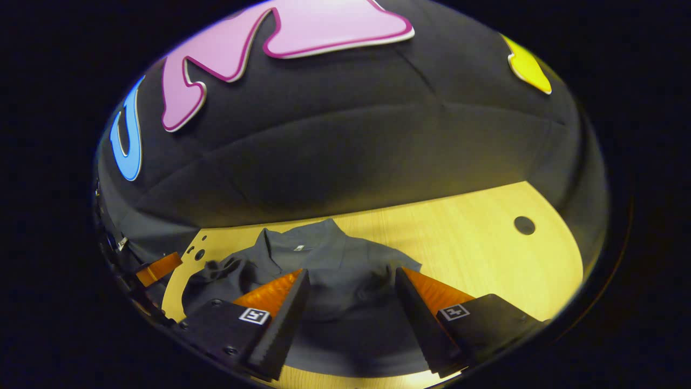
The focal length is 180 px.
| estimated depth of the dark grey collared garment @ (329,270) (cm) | 25.6 |
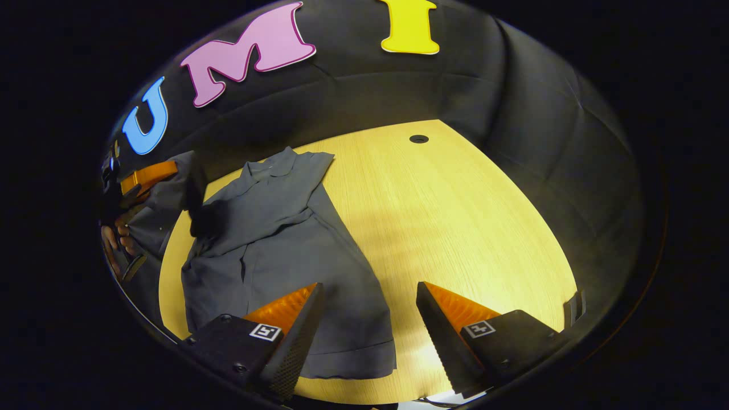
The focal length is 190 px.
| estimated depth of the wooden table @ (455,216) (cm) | 28.7 |
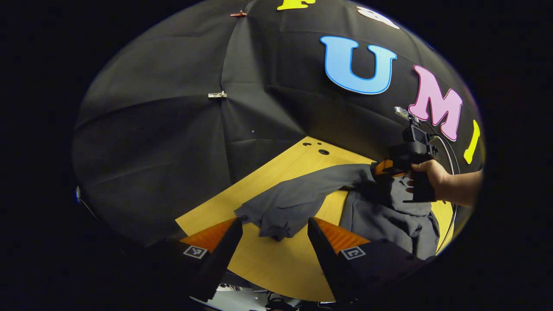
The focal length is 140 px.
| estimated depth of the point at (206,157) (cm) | 64.8 |
